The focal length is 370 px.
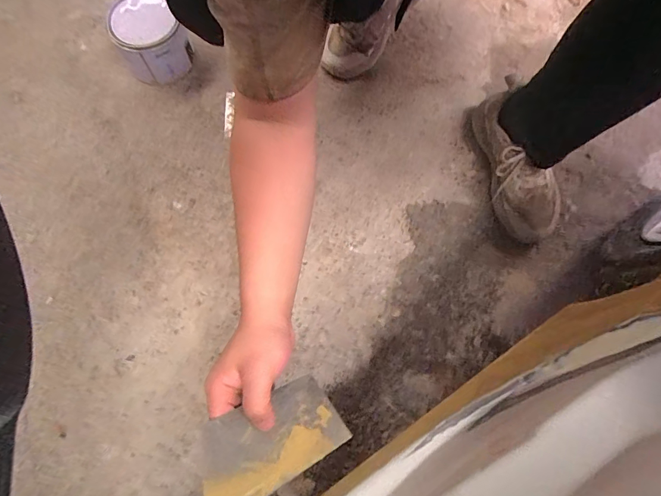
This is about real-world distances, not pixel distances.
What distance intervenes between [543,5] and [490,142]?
0.443m

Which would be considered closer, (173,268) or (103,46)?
(173,268)

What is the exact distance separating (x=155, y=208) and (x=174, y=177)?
0.222ft

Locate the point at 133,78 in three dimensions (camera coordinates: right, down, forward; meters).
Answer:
(-0.394, -0.339, 0.747)

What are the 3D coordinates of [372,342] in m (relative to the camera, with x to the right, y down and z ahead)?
(0.070, 0.158, 0.628)

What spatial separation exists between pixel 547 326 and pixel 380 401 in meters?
0.308

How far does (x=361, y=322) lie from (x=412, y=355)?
0.102 m

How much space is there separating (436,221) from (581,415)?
46.1 cm

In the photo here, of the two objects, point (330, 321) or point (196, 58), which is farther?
point (196, 58)

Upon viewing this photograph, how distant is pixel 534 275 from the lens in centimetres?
67.5

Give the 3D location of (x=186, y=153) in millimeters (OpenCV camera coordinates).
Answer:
(-274, -178, 706)

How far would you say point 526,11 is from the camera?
0.841 metres

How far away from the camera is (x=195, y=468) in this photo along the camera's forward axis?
1.854ft

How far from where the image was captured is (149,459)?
0.559 m

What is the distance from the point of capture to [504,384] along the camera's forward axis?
12.95 inches

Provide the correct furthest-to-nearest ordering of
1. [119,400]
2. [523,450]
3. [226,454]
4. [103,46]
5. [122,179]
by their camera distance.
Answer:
[103,46] > [122,179] > [119,400] > [226,454] > [523,450]

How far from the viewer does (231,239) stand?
665 millimetres

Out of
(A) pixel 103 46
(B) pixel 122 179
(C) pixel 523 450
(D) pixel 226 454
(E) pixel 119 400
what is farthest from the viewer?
(A) pixel 103 46

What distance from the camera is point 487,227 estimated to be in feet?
2.278

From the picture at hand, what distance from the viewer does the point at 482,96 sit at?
771mm

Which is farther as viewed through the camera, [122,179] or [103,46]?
[103,46]

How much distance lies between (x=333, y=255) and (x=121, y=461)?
459mm

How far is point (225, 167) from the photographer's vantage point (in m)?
0.705
